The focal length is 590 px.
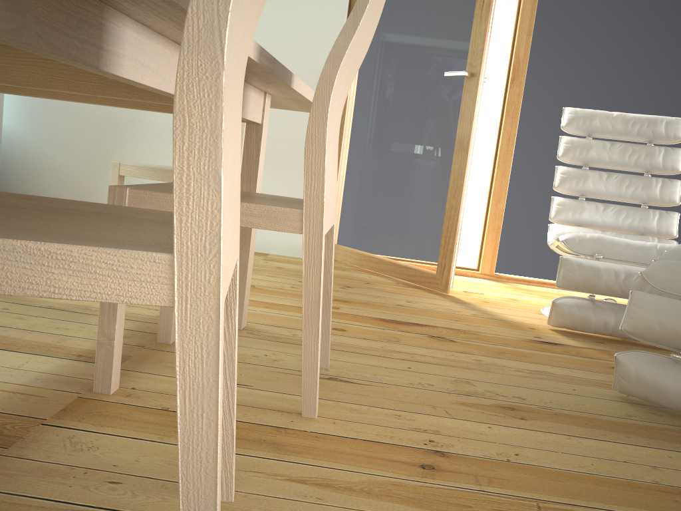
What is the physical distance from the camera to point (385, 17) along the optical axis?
10.0 ft

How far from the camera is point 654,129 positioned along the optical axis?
111 inches

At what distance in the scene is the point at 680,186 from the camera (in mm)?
2761

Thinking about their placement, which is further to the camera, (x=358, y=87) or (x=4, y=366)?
(x=358, y=87)

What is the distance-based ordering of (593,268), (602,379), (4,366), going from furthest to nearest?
(593,268) > (602,379) > (4,366)

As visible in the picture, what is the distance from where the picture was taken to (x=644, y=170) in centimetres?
283

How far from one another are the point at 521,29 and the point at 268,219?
8.36 feet

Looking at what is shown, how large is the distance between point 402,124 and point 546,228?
1.07 metres

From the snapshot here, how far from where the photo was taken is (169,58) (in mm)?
1059

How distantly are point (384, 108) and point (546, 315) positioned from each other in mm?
1300

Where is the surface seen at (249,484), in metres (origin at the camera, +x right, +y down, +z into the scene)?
(-0.15, 0.41, 0.97)

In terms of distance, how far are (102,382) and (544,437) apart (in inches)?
37.9

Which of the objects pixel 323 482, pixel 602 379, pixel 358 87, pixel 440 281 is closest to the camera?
pixel 323 482

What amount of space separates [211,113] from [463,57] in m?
2.37

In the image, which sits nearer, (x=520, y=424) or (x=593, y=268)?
(x=520, y=424)

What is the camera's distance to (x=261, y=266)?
114 inches

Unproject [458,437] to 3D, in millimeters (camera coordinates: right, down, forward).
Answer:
(250, 423, 1250)

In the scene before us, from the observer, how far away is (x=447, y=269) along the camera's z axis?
8.91 ft

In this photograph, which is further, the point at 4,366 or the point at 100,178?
the point at 100,178

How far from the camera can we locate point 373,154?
3.11 meters

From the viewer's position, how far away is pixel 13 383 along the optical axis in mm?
1238

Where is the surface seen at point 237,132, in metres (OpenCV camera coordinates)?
(-0.13, -0.13, 0.75)

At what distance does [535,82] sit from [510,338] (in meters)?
1.72
